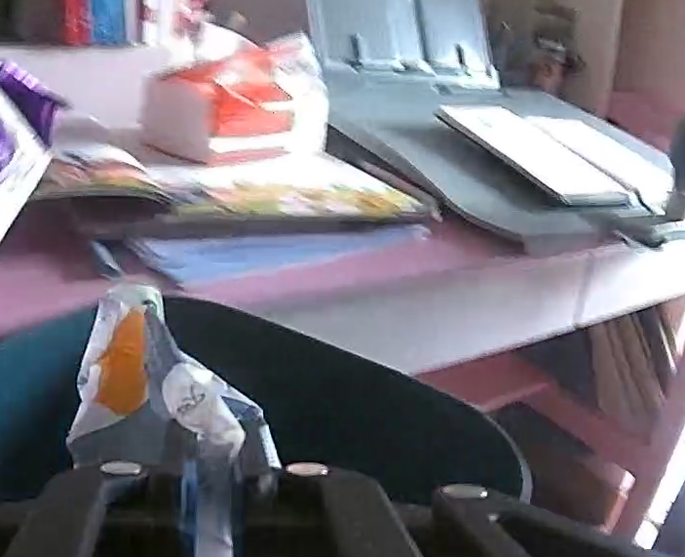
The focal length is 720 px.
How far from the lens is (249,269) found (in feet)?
1.355

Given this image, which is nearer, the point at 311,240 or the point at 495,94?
the point at 311,240

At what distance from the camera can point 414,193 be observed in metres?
0.574

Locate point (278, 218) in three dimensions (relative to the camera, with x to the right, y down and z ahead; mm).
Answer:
(-40, -37, 459)

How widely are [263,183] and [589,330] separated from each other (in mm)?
964

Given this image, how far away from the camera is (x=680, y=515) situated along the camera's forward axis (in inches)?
17.90

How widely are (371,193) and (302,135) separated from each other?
102mm

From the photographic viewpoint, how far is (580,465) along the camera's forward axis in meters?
1.362

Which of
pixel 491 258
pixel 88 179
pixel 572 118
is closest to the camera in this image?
pixel 88 179

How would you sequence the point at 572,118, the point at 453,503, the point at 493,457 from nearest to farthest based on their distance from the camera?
the point at 453,503
the point at 493,457
the point at 572,118

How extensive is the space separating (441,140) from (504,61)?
1.761 feet

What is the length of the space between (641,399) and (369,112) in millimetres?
821

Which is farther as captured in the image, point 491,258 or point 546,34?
point 546,34

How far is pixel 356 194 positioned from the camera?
52.5cm

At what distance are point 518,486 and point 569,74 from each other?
3.492 ft

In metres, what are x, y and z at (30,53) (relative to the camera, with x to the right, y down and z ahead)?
(-0.280, -0.208, 0.602)

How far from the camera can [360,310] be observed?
1.536 feet

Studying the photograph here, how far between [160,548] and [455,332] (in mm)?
460

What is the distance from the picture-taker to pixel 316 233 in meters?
0.469

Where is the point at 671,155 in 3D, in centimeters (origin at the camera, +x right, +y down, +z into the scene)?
(27.1, -9.6, 54.5)

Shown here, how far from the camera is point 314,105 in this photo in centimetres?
59.7

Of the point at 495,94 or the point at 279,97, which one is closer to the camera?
the point at 279,97

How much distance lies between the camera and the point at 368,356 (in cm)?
49.4
